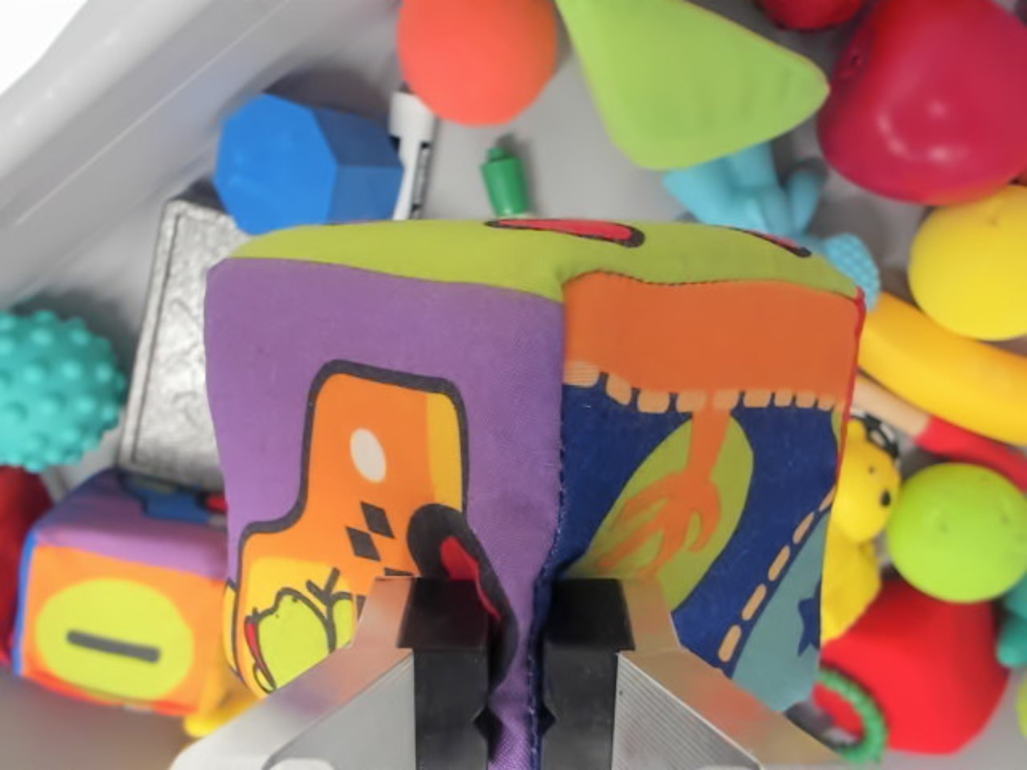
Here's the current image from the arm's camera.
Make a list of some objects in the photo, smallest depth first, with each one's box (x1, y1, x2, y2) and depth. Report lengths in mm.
1. orange ball: [398, 0, 558, 125], 290 mm
2. blue hexagonal block: [215, 95, 403, 234], 298 mm
3. yellow toy lemon: [910, 186, 1027, 340], 316 mm
4. teal spiky ball: [0, 311, 127, 472], 334 mm
5. white marker: [388, 90, 436, 220], 335 mm
6. yellow toy banana: [860, 294, 1027, 444], 341 mm
7. green ball: [887, 464, 1027, 603], 345 mm
8. yellow toy lemon: [822, 415, 900, 642], 352 mm
9. silver rectangular box: [117, 197, 247, 491], 361 mm

